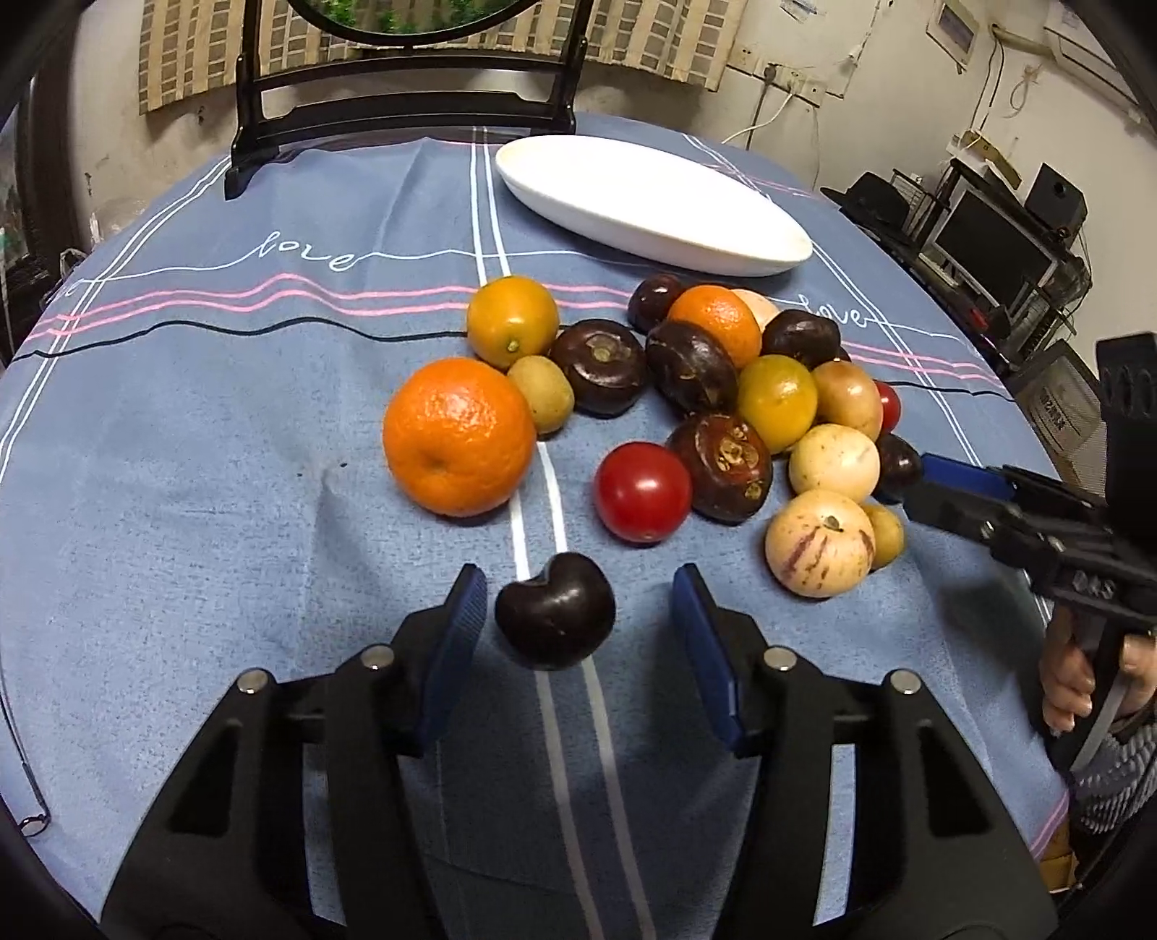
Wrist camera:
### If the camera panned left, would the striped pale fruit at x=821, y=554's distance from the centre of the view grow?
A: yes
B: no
A

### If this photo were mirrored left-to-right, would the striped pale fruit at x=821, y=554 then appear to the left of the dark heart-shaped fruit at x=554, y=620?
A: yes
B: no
A

